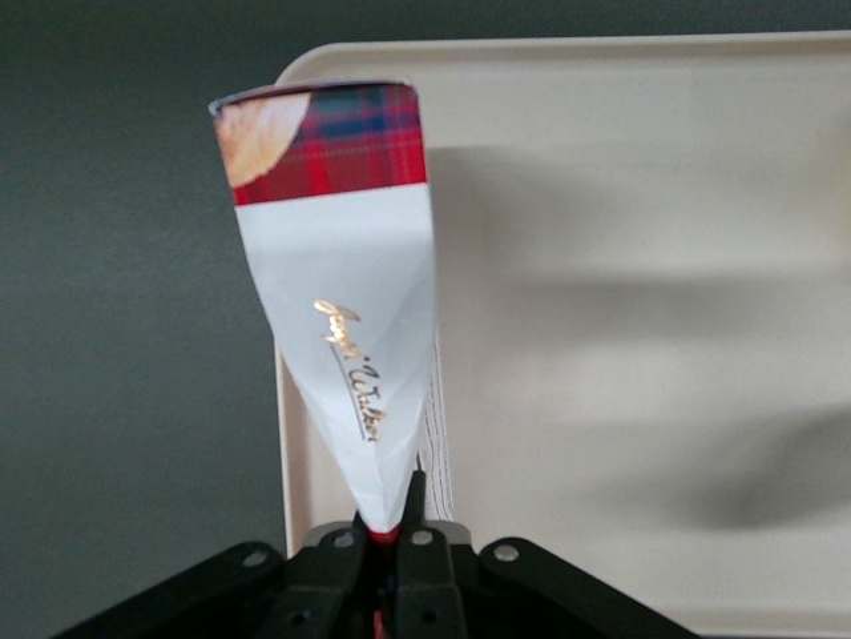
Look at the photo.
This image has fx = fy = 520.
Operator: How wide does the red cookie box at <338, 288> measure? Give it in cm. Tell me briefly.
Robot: Width-wise, the red cookie box at <338, 288> comes in at 3.8 cm.
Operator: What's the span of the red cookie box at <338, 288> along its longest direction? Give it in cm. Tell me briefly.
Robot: In real life, the red cookie box at <338, 288> is about 9.2 cm long.
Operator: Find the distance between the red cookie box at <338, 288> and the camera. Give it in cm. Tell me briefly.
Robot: In camera coordinates, the red cookie box at <338, 288> has a depth of 11.4 cm.
